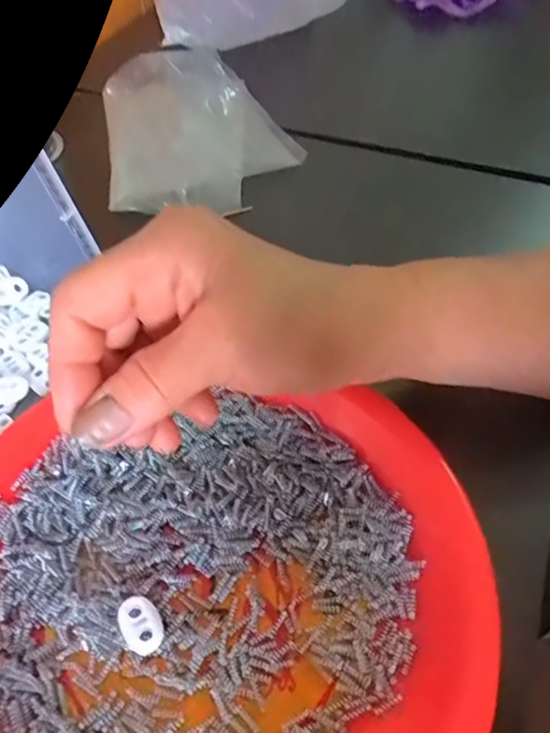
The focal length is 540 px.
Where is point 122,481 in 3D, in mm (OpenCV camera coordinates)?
(-73, 55, 259)

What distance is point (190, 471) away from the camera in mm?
260

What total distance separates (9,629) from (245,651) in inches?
3.81

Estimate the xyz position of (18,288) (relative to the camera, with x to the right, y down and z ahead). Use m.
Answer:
(-0.153, -0.047, 0.325)

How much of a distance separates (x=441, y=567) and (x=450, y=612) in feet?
0.056

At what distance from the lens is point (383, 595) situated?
8.94 inches

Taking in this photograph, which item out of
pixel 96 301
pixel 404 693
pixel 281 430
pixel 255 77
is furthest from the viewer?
pixel 255 77

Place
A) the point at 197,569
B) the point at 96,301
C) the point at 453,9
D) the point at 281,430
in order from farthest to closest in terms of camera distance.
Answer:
the point at 453,9
the point at 281,430
the point at 197,569
the point at 96,301

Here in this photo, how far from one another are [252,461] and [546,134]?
73.9cm

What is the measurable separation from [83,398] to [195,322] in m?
0.052

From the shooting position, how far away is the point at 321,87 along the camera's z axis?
0.752 m

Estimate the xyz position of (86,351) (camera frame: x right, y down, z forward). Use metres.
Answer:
(-0.065, -0.005, 0.188)

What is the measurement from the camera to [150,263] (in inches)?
6.94

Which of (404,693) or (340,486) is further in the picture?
(340,486)

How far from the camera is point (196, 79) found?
0.492 meters

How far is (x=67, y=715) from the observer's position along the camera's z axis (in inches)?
8.06

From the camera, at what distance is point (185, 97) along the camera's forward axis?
47.6 centimetres

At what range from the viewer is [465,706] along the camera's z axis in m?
0.196

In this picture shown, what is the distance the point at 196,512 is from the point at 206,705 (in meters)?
0.075

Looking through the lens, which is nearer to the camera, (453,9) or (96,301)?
(96,301)

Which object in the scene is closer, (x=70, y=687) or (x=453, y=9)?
(x=70, y=687)

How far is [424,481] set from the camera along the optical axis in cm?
24.4

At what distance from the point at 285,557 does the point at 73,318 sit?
0.444ft
